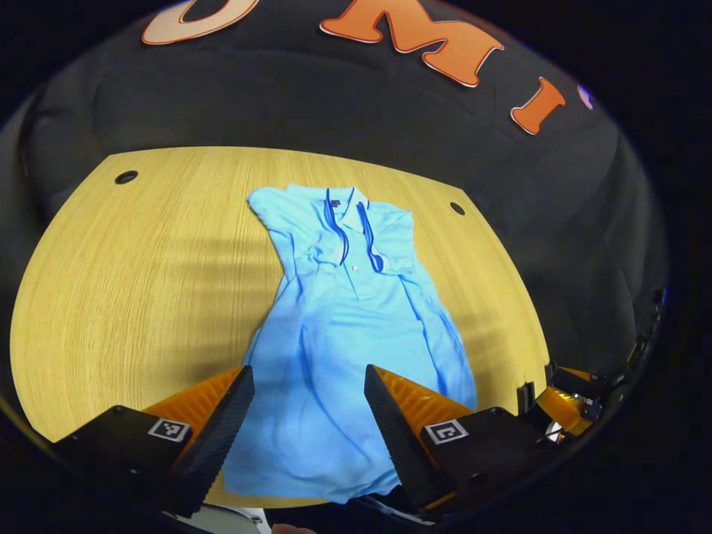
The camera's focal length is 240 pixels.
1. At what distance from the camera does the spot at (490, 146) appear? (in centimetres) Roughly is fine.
about 53 cm
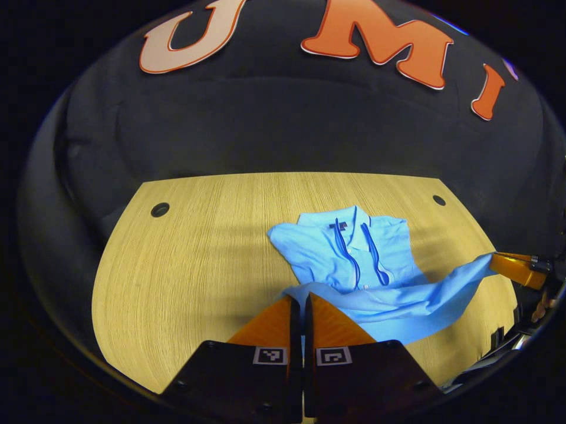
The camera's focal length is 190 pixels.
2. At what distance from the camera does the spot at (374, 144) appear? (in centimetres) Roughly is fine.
about 43 cm
